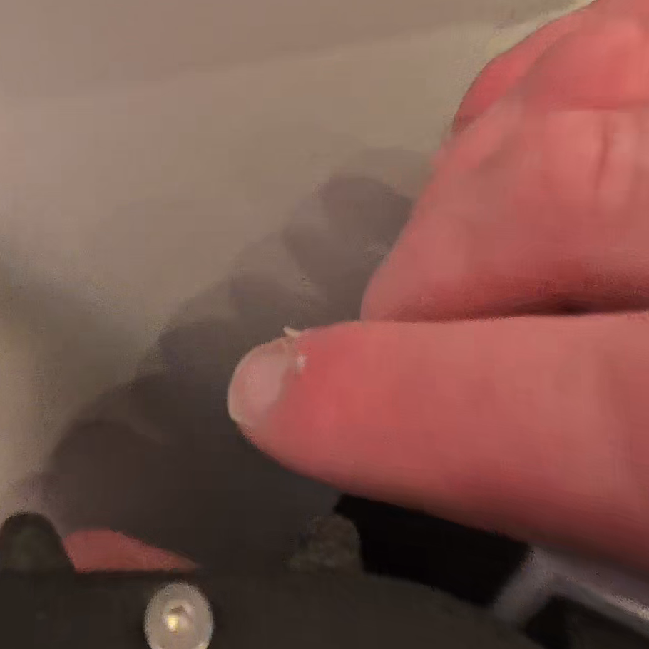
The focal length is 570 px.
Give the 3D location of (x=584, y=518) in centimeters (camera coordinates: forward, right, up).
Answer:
(5.9, 2.0, -1.5)

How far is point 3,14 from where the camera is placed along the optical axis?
118 millimetres

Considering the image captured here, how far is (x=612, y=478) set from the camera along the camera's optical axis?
0.188 ft

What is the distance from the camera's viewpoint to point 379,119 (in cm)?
14.1

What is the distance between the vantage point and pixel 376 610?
0.06 metres

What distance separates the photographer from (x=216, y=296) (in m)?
0.14

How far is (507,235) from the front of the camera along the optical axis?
0.07m

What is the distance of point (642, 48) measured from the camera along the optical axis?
7.4cm

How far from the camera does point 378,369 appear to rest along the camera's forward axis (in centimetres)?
6.8

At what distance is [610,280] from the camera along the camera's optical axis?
2.64 inches
